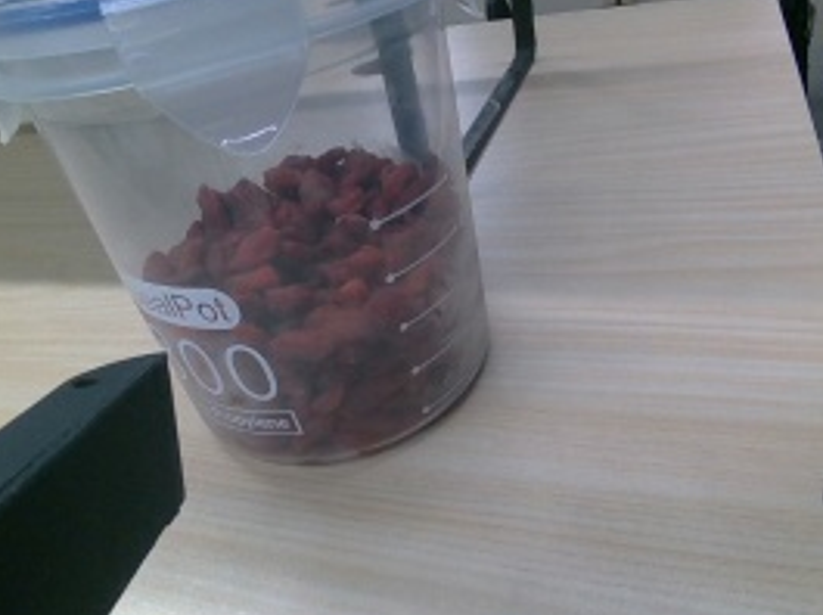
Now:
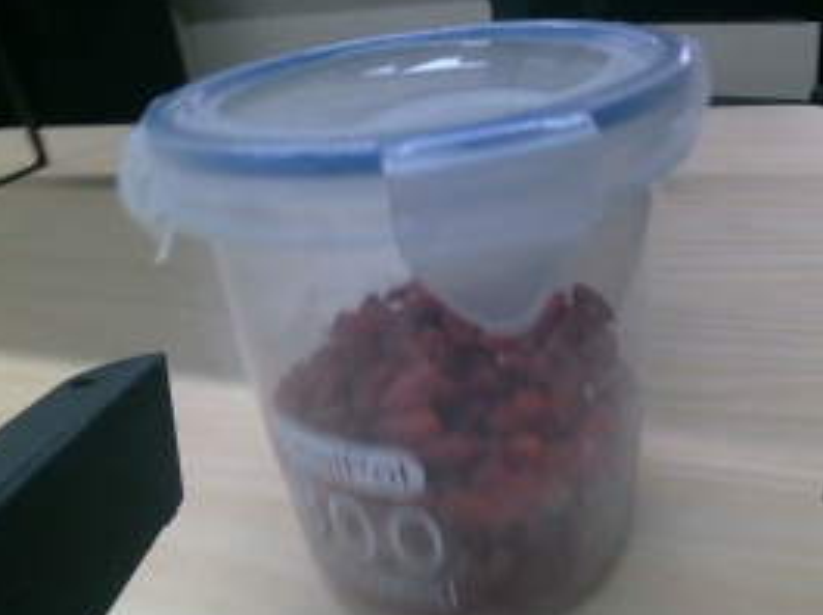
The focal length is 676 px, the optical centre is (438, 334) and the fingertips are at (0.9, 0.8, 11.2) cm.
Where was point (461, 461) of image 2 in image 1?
[292, 305]
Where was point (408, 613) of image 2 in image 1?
[273, 451]
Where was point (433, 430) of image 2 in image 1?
[271, 281]
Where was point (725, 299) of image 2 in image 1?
[619, 182]
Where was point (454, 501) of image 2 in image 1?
[282, 338]
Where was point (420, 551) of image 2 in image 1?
[258, 385]
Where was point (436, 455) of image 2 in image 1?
[270, 300]
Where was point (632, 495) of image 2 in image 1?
[484, 343]
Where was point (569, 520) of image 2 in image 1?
[389, 352]
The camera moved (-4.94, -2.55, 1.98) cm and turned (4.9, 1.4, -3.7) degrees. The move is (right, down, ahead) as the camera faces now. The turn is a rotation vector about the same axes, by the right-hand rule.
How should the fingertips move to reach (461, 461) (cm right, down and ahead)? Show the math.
Same point in image 1: (292, 305)
Lens distortion: small
Without the rotation = (292, 305) rotated by (-4.9, -1.4, 3.7) degrees = (275, 353)
Parallax in x = 275 − 461 = -186 px
Pixels from centre = 275 − 438 = -163 px
Depth = (focal length × move right − pixels from centre × move ahead) ÷ parallax = (676 × (-4.94) − (-163) × 1.98) ÷ (-186) = (-3339.44 − (-322.74)) ÷ (-186) = -3016.7 ÷ (-186) = 16.2 cm
Right of the camera = (x − centre x) × depth ÷ focal length = (461 − 438) × 16.2 ÷ 676 = 0.6 cm
Down from the camera = (y − centre y) × depth ÷ focal length = (461 − 334) × 16.2 ÷ 676 = 3.0 cm
From the fingertips = (right, down, depth) − fingertips = (0.6, 3.0, 16.2) − (0.9, 0.8, 11.2) = (-0.3, 2.2, 5.0) cm
Between the fingers? no
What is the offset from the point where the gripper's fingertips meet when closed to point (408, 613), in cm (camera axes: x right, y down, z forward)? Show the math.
Same point in image 1: (273, 451)
Lens distortion: small
Without the rotation = (273, 451) rotated by (-4.9, -1.4, 3.7) degrees = (243, 501)
Parallax in x = 243 − 408 = -165 px
Pixels from centre = 243 − 438 = -195 px
Depth = (focal length × move right − pixels from centre × move ahead) ÷ parallax = (676 × (-4.94) − (-195) × 1.98) ÷ (-165) = (-3339.44 − (-386.1)) ÷ (-165) = -2953.34 ÷ (-165) = 17.9 cm
Right of the camera = (x − centre x) × depth ÷ focal length = (408 − 438) × 17.9 ÷ 676 = -0.8 cm
Down from the camera = (y − centre y) × depth ÷ focal length = (613 − 334) × 17.9 ÷ 676 = 7.4 cm
From the fingertips = (right, down, depth) − fingertips = (-0.8, 7.4, 17.9) − (0.9, 0.8, 11.2) = (-1.7, 6.6, 6.7) cm
Between the fingers? no
